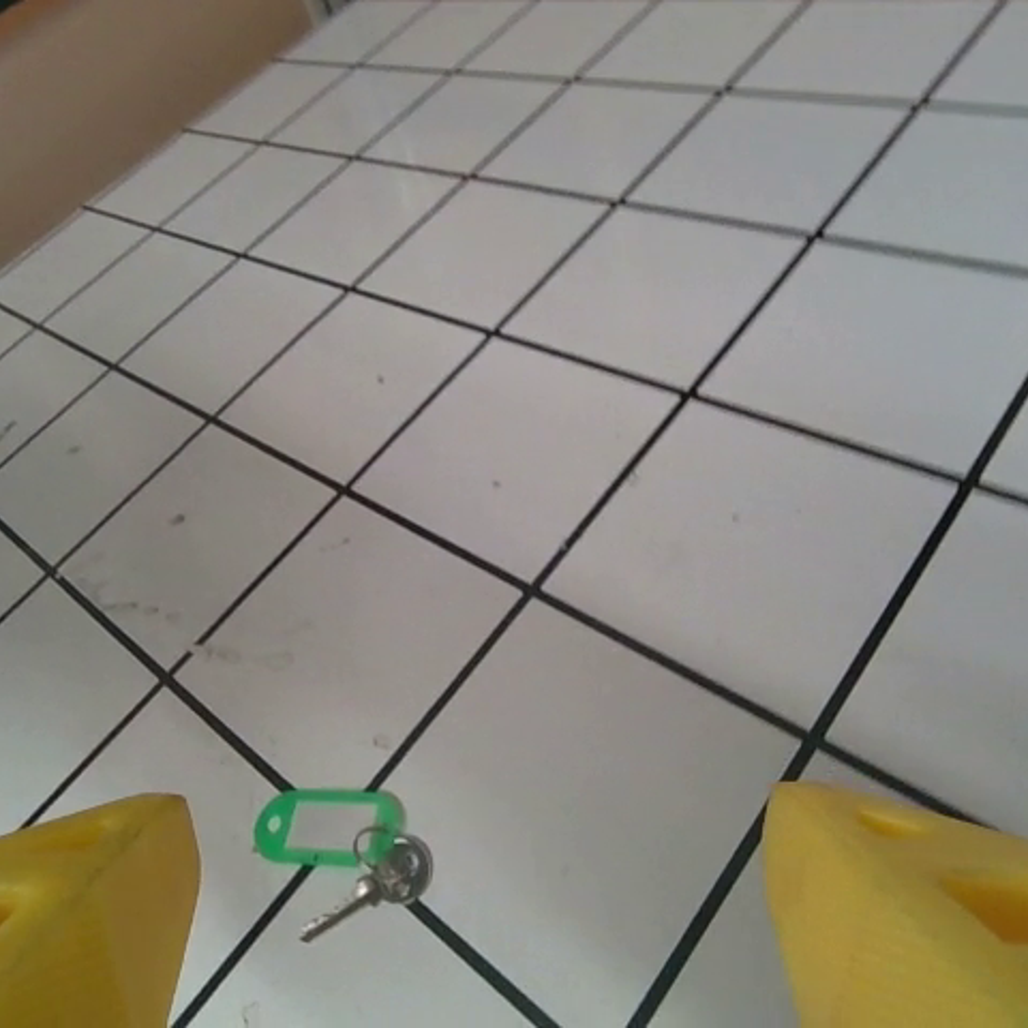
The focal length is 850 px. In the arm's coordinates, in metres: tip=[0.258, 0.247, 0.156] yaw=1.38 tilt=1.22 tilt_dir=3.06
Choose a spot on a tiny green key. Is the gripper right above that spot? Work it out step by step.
Tiny green key: pixel (333, 823)
Spot straight below the gripper: below the image
Offset right in the image ~ -0.087 m
Offset up in the image ~ 0.069 m
Image right, in the arm's axes = (cos(yaw), sin(yaw)) = (cos(1.38), sin(1.38)) = (0.190, 0.982)
Image up, in the arm's axes = (-sin(yaw), cos(yaw)) = (-0.982, 0.190)
Move = offset right * image right + offset up * image up = -0.087 * (0.190, 0.982) + 0.069 * (-0.982, 0.190) = (-0.084, -0.072) m
New position = tip + move = (0.258, 0.247) + (-0.084, -0.072) = (0.174, 0.175) m
Distance to move = sqrt((-0.084)**2 + (-0.072)**2) = 0.111 m
Lined up (within 0.02 m)? 0.111 >= 0.02, so no
